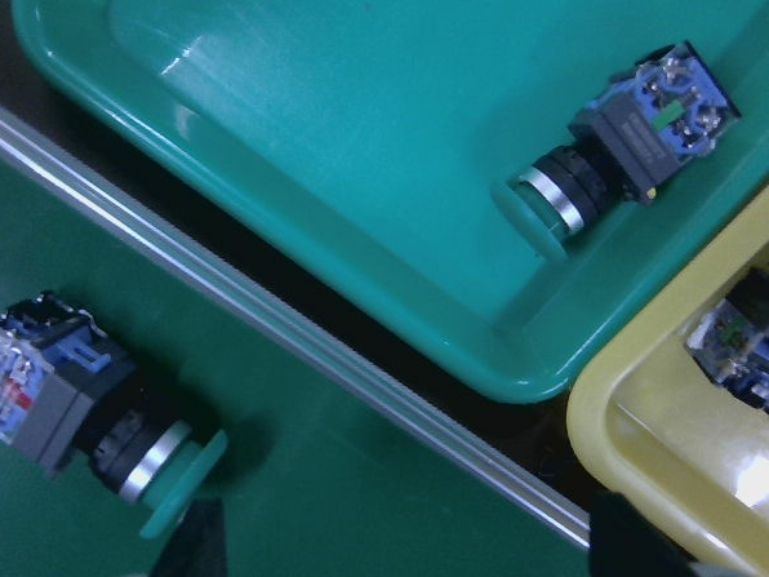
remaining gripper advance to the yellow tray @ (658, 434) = 9.8 cm.
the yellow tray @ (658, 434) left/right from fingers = 11.7 cm right.
